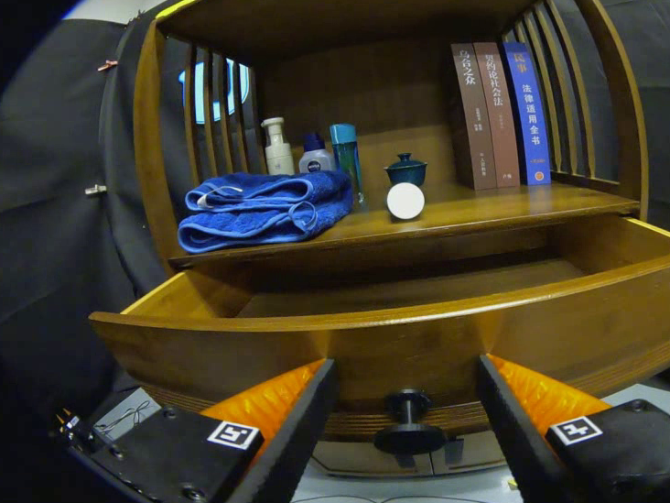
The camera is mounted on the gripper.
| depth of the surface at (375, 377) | 153 mm |
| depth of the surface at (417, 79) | 489 mm |
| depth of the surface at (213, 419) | 79 mm |
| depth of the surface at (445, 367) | 144 mm |
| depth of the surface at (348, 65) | 510 mm |
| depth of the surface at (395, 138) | 548 mm |
